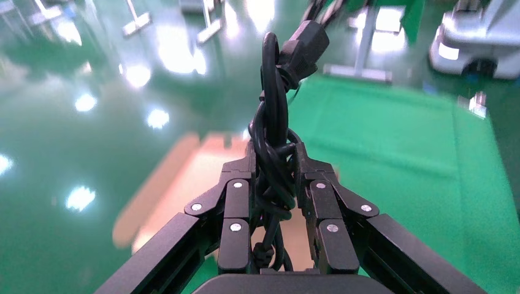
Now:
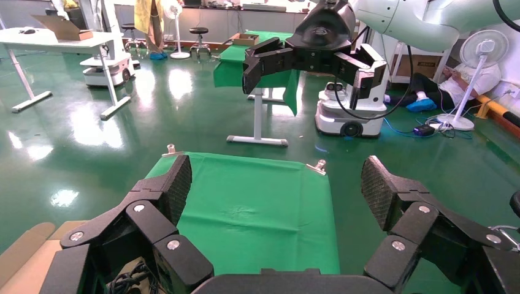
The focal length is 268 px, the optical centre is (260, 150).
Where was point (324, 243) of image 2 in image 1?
[495, 192]
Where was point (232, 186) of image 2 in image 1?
[369, 117]
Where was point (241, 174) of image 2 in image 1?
[379, 105]
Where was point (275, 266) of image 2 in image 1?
[434, 208]
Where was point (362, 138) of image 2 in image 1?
[490, 80]
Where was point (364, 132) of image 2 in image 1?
[498, 73]
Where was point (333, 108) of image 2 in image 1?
[460, 38]
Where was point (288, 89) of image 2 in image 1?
[413, 10]
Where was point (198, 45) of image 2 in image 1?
out of view
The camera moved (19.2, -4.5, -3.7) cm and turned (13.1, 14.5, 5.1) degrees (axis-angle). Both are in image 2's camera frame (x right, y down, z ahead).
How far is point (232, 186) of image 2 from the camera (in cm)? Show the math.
Match in image 1: (369, 117)
Lens distortion: small
Without the rotation = (369, 117) rotated by (-13.1, -14.5, -5.1) degrees = (295, 173)
Shift in x = 295 − 232 = 63 px
Pixels from centre = 295 − 260 = 35 px
Depth = (focal length × move right − pixels from centre × move ahead) / shift = (268 × 19.2 − 35 × (-3.7)) / 63 = (5145.6 − (-129.5)) / 63 = 5275.1 / 63 = 83.7 cm
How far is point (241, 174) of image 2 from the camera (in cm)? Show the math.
Match in image 1: (379, 105)
Lens distortion: small
Without the rotation = (379, 105) rotated by (-13.1, -14.5, -5.1) degrees = (302, 161)
Shift in x = 302 − 241 = 61 px
Pixels from centre = 302 − 260 = 42 px
Depth = (focal length × move right − pixels from centre × move ahead) / shift = (268 × 19.2 − 42 × (-3.7)) / 61 = (5145.6 − (-155.4)) / 61 = 5301 / 61 = 86.9 cm
